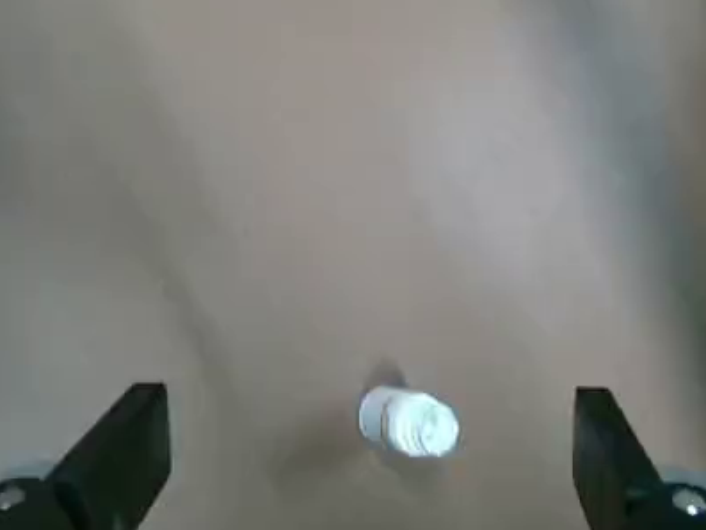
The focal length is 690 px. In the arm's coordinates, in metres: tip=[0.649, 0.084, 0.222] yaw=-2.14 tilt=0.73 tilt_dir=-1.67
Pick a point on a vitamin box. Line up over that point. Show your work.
Vitamin box: pixel (409, 424)
Spot straight below the gripper: (113, 348)
Gap right in the image ≈ 0.145 m
Gap up in the image ≈ -0.044 m
Image right, in the arm's axes = (cos(yaw), sin(yaw)) = (cos(-2.14), sin(-2.14)) = (-0.539, -0.842)
Image up, in the arm's axes = (-sin(yaw), cos(yaw)) = (0.842, -0.539)
Move = gap right * image right + gap up * image up = 0.145 * (-0.539, -0.842) + (-0.044) * (0.842, -0.539) = (-0.115, -0.098) m
Goal = tip + move = (0.649, 0.084) + (-0.115, -0.098) = (0.534, -0.014) m
Length of the move = sqrt((-0.115)^2 + (-0.098)^2) = 0.151 m
Lined up already (within 0.02 m)? 0.151 >= 0.02, so no
